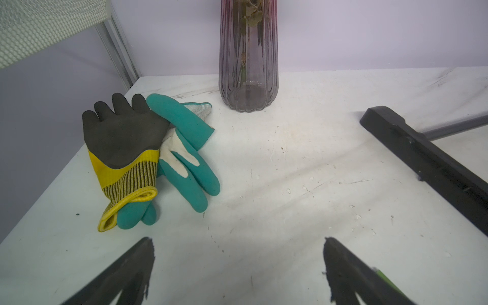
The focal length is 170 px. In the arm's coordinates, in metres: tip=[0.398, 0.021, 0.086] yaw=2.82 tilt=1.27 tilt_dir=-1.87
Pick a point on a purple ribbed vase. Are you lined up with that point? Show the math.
Purple ribbed vase: pixel (248, 66)
Where the gripper would land if lowered straight down: (244, 277)
Gap right in the image ≈ 0.011 m
Gap up in the image ≈ 0.219 m
Image right, in the arm's axes = (cos(yaw), sin(yaw)) = (cos(2.82), sin(2.82)) = (-0.949, 0.316)
Image up, in the arm's axes = (-sin(yaw), cos(yaw)) = (-0.316, -0.949)
Move = gap right · image right + gap up · image up = 0.011 · (-0.949, 0.316) + 0.219 · (-0.316, -0.949) = (-0.080, -0.204) m
New position = tip + move = (0.398, 0.021) + (-0.080, -0.204) = (0.318, -0.183) m
Distance to move = √((-0.080)² + (-0.204)²) = 0.219 m
Lined up (within 0.02 m)? 0.219 ≥ 0.02, so no
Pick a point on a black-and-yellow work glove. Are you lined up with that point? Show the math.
Black-and-yellow work glove: pixel (121, 137)
Where the gripper would land if lowered straight down: (244, 277)
Gap right in the image ≈ -0.150 m
Gap up in the image ≈ 0.129 m
Image right, in the arm's axes = (cos(yaw), sin(yaw)) = (cos(2.82), sin(2.82)) = (-0.949, 0.316)
Image up, in the arm's axes = (-sin(yaw), cos(yaw)) = (-0.316, -0.949)
Move = gap right · image right + gap up · image up = -0.150 · (-0.949, 0.316) + 0.129 · (-0.316, -0.949) = (0.102, -0.170) m
New position = tip + move = (0.398, 0.021) + (0.102, -0.170) = (0.500, -0.149) m
Distance to move = √(0.102² + (-0.170)²) = 0.198 m
Lined up (within 0.02 m)? 0.198 ≥ 0.02, so no
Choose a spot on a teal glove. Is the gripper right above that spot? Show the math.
Teal glove: pixel (184, 127)
Where the gripper would land if lowered straight down: (244, 277)
Gap right in the image ≈ -0.071 m
Gap up in the image ≈ 0.138 m
Image right, in the arm's axes = (cos(yaw), sin(yaw)) = (cos(2.82), sin(2.82)) = (-0.949, 0.316)
Image up, in the arm's axes = (-sin(yaw), cos(yaw)) = (-0.316, -0.949)
Move = gap right · image right + gap up · image up = -0.071 · (-0.949, 0.316) + 0.138 · (-0.316, -0.949) = (0.024, -0.153) m
New position = tip + move = (0.398, 0.021) + (0.024, -0.153) = (0.422, -0.132) m
Distance to move = √(0.024² + (-0.153)²) = 0.155 m
Lined up (within 0.02 m)? 0.155 ≥ 0.02, so no
